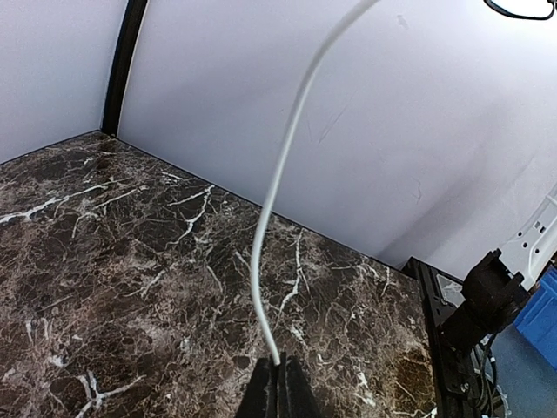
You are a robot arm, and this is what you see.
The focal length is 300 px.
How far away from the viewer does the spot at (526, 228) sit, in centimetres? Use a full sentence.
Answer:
The estimated depth of the spot at (526, 228) from the camera is 27.6 centimetres.
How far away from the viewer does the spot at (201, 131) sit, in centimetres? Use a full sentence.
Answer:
The estimated depth of the spot at (201, 131) from the camera is 56.5 centimetres.
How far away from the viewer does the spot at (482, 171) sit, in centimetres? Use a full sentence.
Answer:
The estimated depth of the spot at (482, 171) from the camera is 46.1 centimetres.
